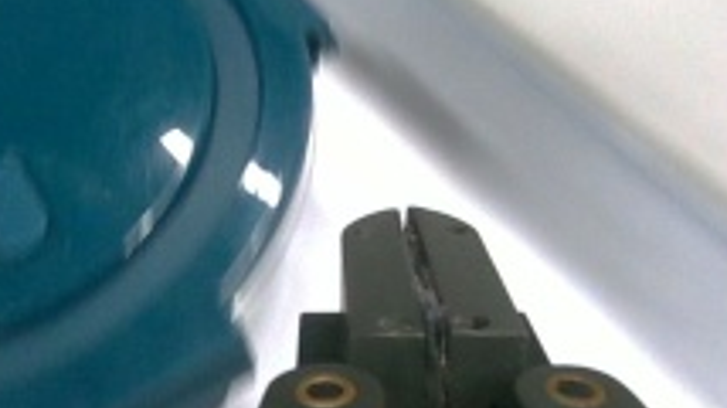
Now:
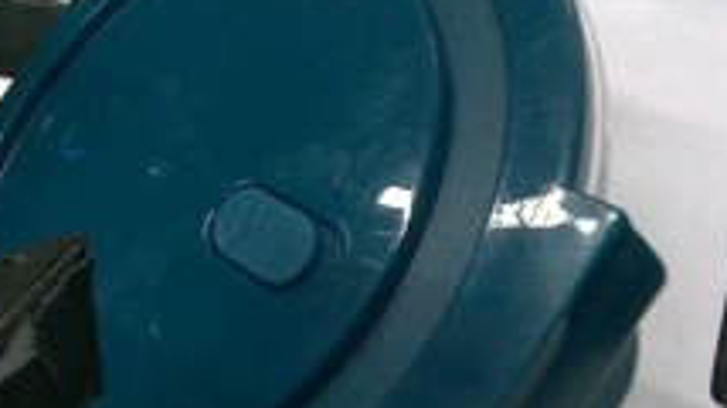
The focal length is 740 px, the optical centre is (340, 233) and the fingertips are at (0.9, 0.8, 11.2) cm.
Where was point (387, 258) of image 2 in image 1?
[84, 280]
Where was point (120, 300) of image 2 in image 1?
out of view
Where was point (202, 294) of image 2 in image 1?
out of view
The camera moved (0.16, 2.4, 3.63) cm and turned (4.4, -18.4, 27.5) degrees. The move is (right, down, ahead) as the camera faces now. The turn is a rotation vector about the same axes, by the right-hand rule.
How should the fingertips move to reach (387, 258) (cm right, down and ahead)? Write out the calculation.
Match in image 1: (84, 280)
Lens distortion: small
Without the rotation = (84, 280) rotated by (-4.4, 18.4, -27.5) degrees = (382, 386)
Parallax in y = 386 - 258 = 128 px
Pixels from centre = 386 - 233 = 153 px
Depth = (focal length * move down - pixels from centre * move ahead) / parallax = (740 * 2.4 - 153 * 3.63) / 128 = (1776 - 555.39) / 128 = 1220.61 / 128 = 9.5 cm
Right of the camera = (x - centre x) * depth / focal length = (387 - 340) * 9.5 / 740 = 0.6 cm
Down from the camera = (y - centre y) * depth / focal length = (258 - 233) * 9.5 / 740 = 0.3 cm
Offset = (right, down, depth) - fingertips = (0.6, 0.3, 9.5) - (0.9, 0.8, 11.2) = (-0.3, -0.5, -1.7) cm
Is that point where the fingertips would close? yes
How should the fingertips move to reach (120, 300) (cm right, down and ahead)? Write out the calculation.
Match in image 1: out of view, so can't triangulate
Depth: about 12.1 cm
Right of the camera = (x - centre x) * depth / focal length = (120 - 340) * 12.1 / 740 = -3.6 cm
Down from the camera = (y - centre y) * depth / focal length = (300 - 233) * 12.1 / 740 = 1.1 cm
Offset = (right, down, depth) - fingertips = (-3.6, 1.1, 12.1) - (0.9, 0.8, 11.2) = (-4.5, 0.3, 0.9) cm
Is that point where the fingertips would close? maybe
